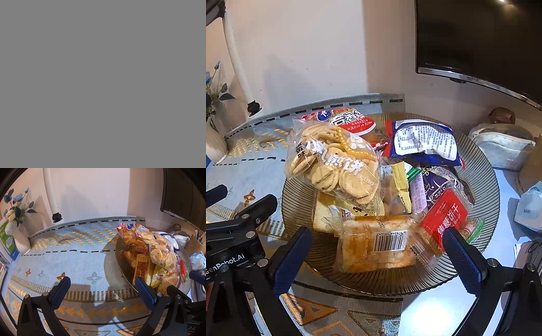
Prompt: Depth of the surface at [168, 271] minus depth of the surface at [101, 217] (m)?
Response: Approximately -0.122 meters.

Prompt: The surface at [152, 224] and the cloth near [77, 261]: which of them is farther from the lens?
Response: The surface at [152, 224].

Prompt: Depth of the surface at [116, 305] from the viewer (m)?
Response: Approximately 0.159 meters.

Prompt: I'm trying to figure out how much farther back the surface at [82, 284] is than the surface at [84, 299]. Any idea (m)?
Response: Approximately 0.028 meters.

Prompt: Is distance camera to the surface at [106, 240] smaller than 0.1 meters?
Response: Nope.

